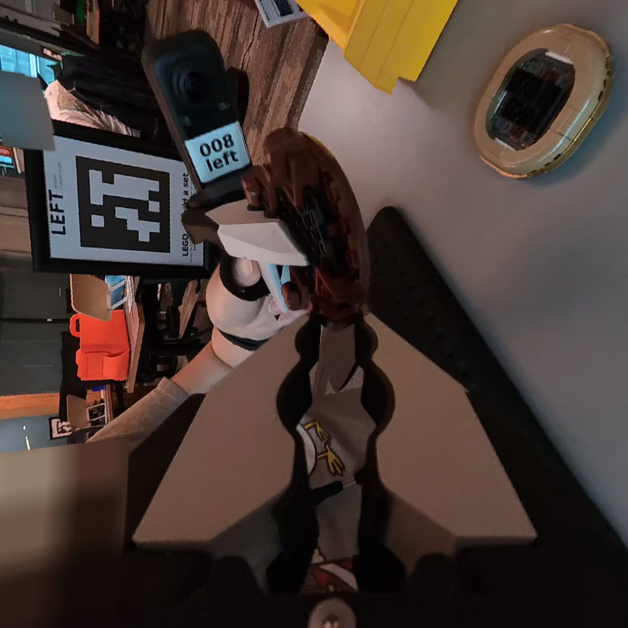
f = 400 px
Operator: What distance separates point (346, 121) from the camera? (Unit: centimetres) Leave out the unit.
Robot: 56.3
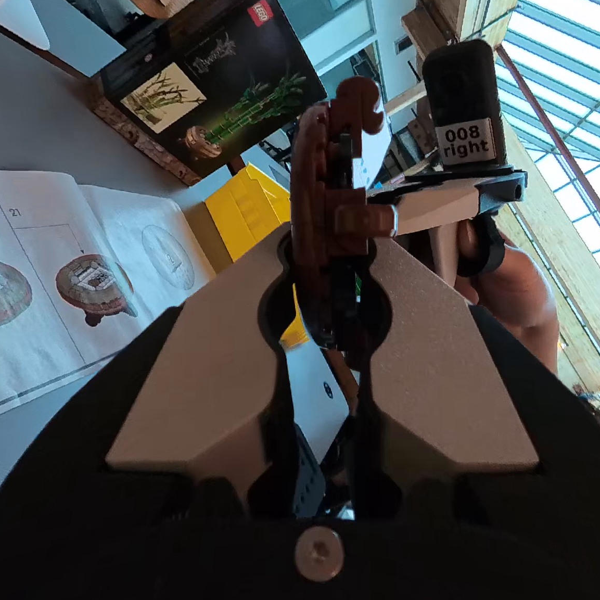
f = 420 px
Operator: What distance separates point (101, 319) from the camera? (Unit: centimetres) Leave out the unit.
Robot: 36.5
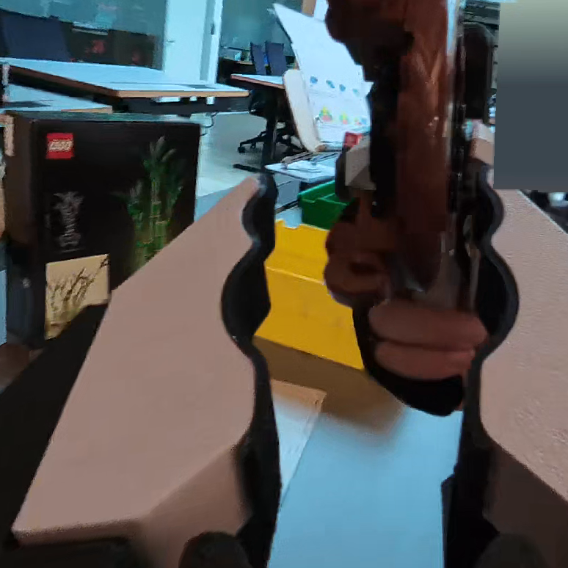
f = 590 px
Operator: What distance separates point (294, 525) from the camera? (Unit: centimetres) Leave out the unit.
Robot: 50.6
